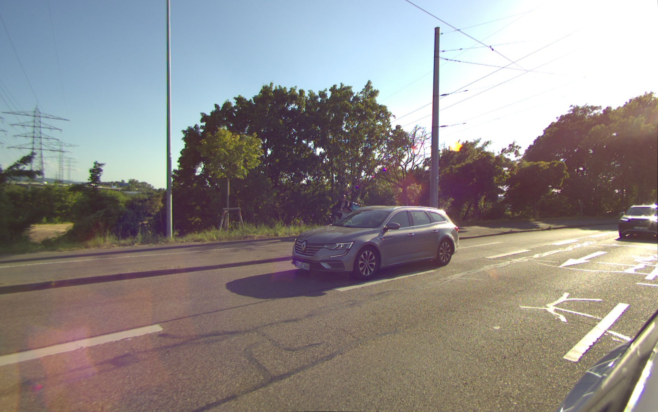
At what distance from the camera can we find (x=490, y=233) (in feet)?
55.7

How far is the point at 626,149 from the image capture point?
134 feet

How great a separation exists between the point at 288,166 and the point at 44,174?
1028 centimetres

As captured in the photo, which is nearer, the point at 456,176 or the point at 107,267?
the point at 107,267

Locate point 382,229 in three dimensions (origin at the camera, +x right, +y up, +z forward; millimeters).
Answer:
(1216, -562, 7124)

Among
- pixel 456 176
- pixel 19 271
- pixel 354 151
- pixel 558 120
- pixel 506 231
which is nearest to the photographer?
pixel 19 271

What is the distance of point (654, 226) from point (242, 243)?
19.0m

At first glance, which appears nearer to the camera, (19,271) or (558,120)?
(19,271)

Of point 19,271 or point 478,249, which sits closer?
point 19,271

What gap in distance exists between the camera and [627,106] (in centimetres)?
5450

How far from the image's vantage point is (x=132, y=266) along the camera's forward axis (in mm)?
7115

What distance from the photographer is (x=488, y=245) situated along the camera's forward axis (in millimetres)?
12255

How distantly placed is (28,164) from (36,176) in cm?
63

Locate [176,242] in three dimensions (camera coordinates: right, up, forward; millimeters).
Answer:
(-4443, -1176, 10200)

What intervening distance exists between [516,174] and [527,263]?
2339cm

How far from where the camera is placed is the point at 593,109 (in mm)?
52777

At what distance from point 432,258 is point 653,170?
46.4 metres

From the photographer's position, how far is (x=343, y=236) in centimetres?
677

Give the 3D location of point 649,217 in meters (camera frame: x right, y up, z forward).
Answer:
(15.67, -0.73, 16.40)

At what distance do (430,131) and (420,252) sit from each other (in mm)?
10735

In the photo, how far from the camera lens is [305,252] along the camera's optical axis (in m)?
7.29

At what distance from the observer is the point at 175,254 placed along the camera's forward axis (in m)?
8.48

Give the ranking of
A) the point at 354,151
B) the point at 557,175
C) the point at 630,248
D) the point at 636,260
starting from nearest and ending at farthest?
1. the point at 636,260
2. the point at 630,248
3. the point at 354,151
4. the point at 557,175
